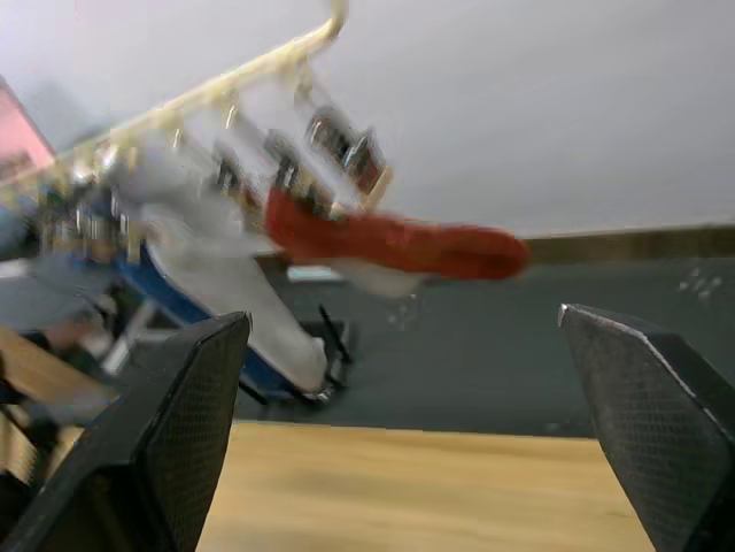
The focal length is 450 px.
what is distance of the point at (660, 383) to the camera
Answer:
roughly 69mm
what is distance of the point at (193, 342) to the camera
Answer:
roughly 77mm
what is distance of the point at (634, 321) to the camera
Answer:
roughly 84mm
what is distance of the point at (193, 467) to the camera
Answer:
roughly 71mm
